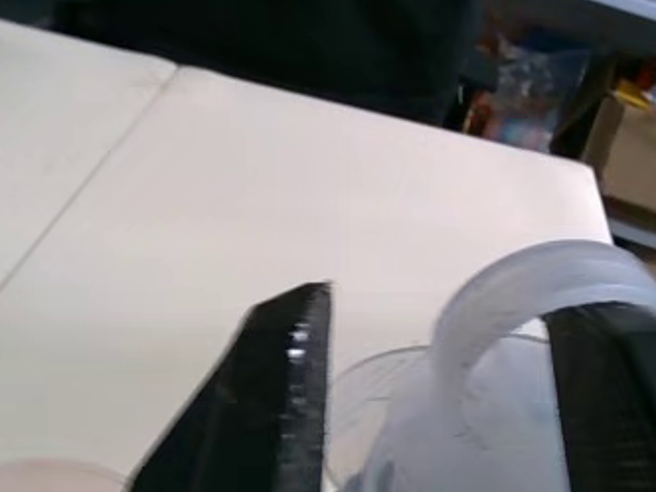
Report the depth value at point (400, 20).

0.808 metres

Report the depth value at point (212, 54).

0.797 metres

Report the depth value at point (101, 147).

0.572 metres

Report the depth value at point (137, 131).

0.604 metres

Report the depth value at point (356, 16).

0.803 metres

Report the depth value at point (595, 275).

0.086 metres

